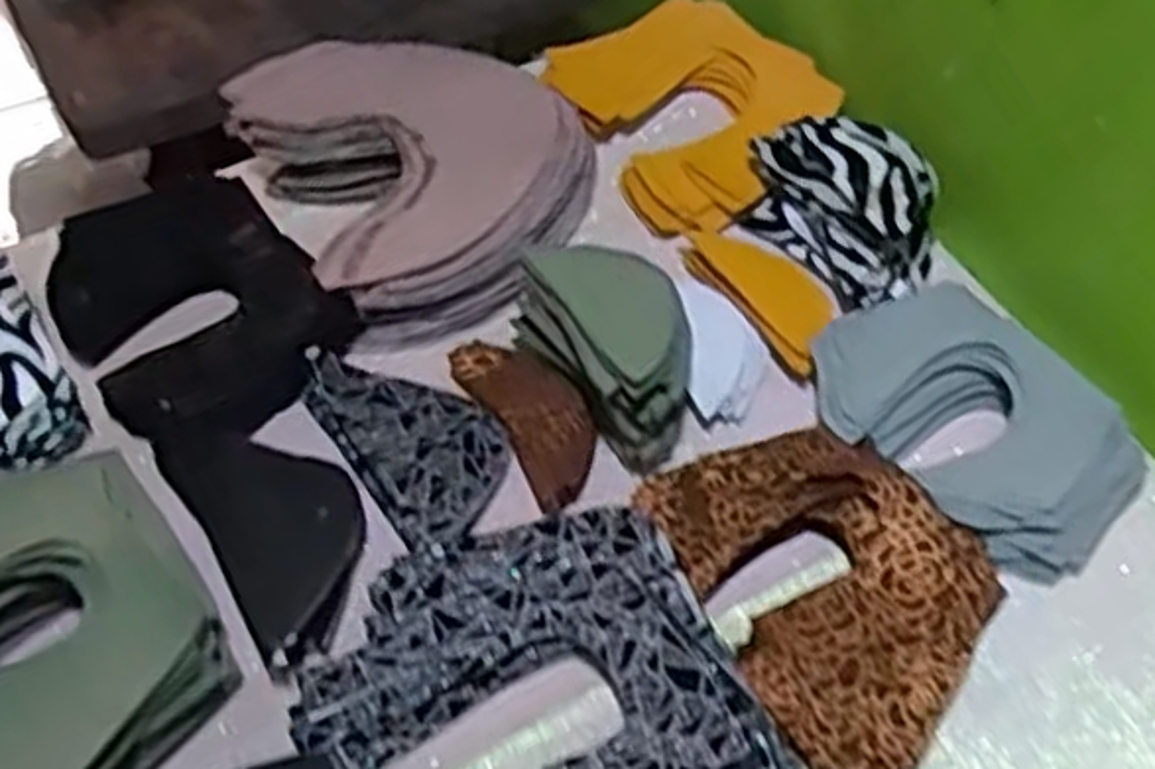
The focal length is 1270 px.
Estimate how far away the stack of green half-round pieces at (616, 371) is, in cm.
67.4
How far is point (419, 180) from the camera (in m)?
0.718
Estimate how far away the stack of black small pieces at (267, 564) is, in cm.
62.4
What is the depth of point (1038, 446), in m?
0.651
